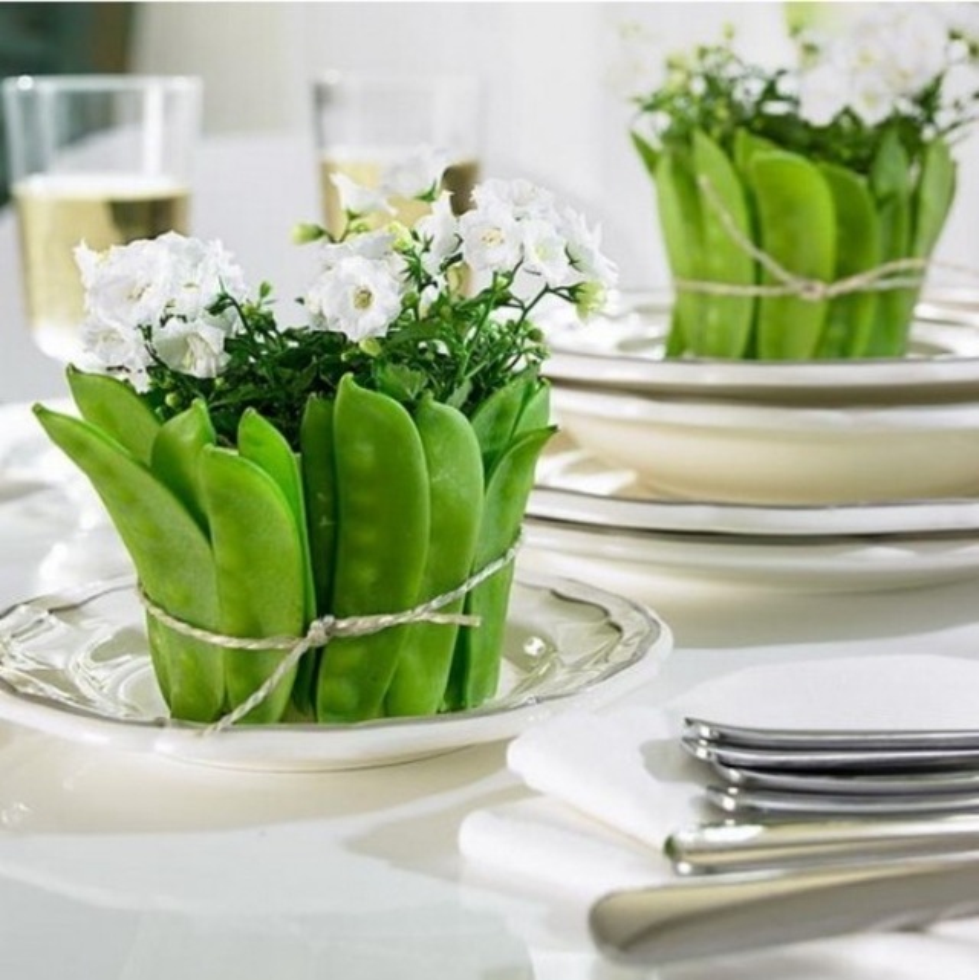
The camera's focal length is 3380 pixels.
the snow pea pod at x=372, y=546 width (mm): 22
the snow pea pod at x=372, y=546 / the beige string at x=325, y=633 distance (mm): 25
width across the flower arrangement at x=329, y=448 (mm): 151
nearest pick (the drinking glass at x=395, y=133, the flower arrangement at x=329, y=448): flower arrangement
the pea pod wrapper at x=315, y=543 range from camera (mm): 831
the drinking glass at x=395, y=133 real width (mm): 75
